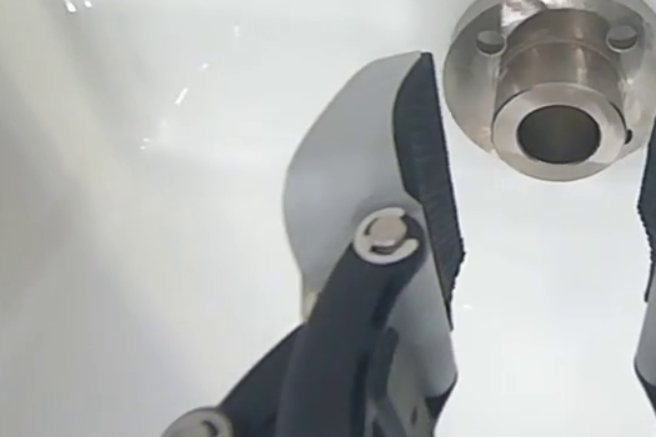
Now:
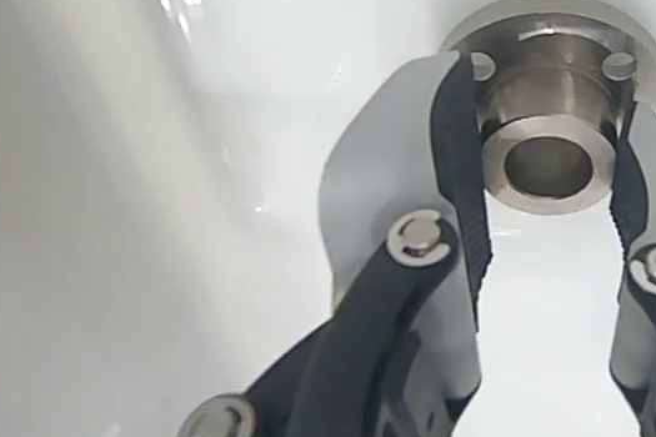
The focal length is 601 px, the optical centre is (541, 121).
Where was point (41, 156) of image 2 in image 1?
out of view
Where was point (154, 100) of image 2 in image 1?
[20, 13]
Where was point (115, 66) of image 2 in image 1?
out of view
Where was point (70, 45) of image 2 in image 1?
out of view
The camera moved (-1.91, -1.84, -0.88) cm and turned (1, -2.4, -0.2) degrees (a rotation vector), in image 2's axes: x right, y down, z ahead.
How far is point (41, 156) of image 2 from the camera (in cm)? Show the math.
Match in image 1: out of view, so can't triangulate
Depth ≈ 14.1 cm
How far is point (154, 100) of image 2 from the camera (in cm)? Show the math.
Match in image 1: (20, 13)
Lens distortion: too large to triangulate
Depth ≈ 15.2 cm
